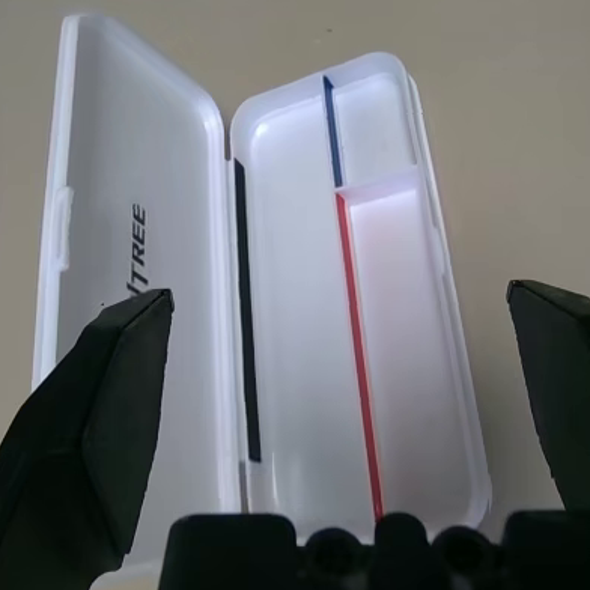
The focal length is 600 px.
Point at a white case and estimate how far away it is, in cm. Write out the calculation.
Position in the image: (140, 182)
Edge pixels: (38, 303), (448, 249)
Size in the image = sqrt((448 - 38)**2 + (303 - 249)**2) = 414 px
True size ~ 14.7 cm
Distance = focal length * true size / size in the image = 600 * 14.7 / 414 = 21.3 cm
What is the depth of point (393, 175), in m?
0.245
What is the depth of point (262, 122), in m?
0.285
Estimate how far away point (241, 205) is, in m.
0.271
